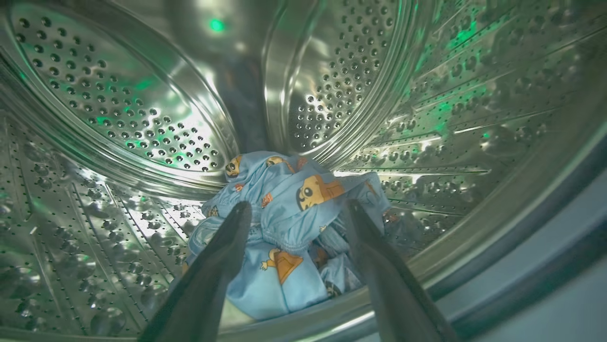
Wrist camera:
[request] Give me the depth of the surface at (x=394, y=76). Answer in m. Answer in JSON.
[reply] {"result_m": 0.304}
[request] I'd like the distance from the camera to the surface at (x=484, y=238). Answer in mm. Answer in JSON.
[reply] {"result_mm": 117}
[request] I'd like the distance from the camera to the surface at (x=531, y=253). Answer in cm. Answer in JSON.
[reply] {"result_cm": 10.0}
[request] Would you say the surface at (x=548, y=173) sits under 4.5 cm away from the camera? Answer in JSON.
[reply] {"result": false}
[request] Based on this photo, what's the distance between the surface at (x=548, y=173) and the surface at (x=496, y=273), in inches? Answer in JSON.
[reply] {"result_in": 2.1}
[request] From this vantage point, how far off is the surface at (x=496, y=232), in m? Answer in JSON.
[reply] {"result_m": 0.113}
